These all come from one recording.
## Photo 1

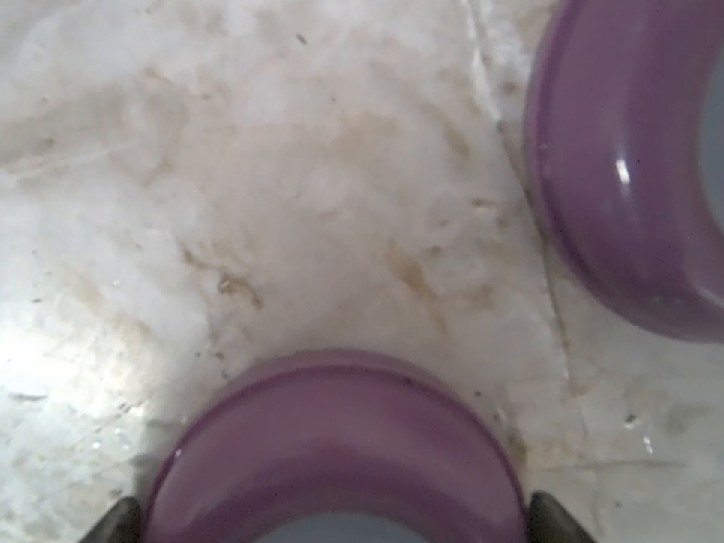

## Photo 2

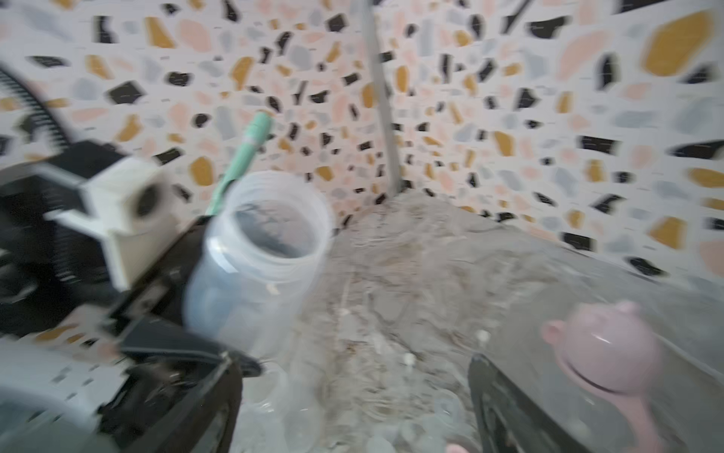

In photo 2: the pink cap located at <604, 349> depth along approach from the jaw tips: 0.10 metres
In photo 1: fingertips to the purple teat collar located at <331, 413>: 0.00 metres to the left; 0.03 metres up; 0.00 metres back
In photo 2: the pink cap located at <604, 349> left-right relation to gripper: right
